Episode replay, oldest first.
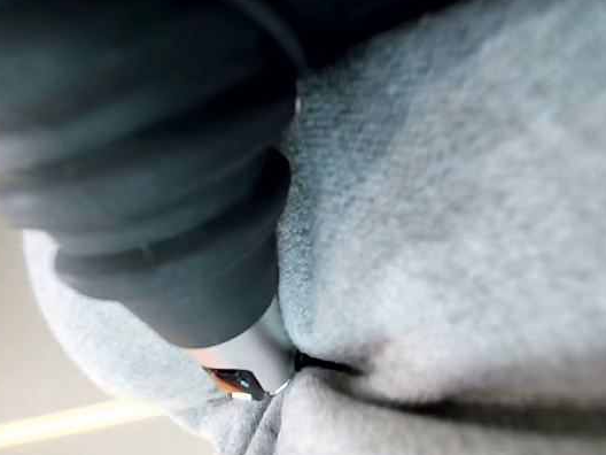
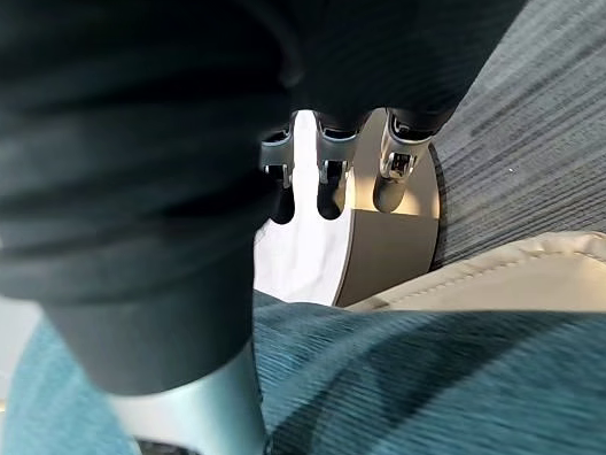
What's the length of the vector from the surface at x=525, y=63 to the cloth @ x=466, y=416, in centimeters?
63.1
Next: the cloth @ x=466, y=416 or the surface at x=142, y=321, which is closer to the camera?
surface at x=142, y=321
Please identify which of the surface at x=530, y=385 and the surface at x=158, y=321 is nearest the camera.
surface at x=158, y=321
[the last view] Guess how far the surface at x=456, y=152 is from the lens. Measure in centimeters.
63.4
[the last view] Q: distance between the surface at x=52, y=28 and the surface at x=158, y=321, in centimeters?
3.9
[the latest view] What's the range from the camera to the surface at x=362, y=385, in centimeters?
10.3
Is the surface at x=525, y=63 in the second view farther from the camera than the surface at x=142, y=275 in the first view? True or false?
true
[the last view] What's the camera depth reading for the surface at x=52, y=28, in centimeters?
3.8
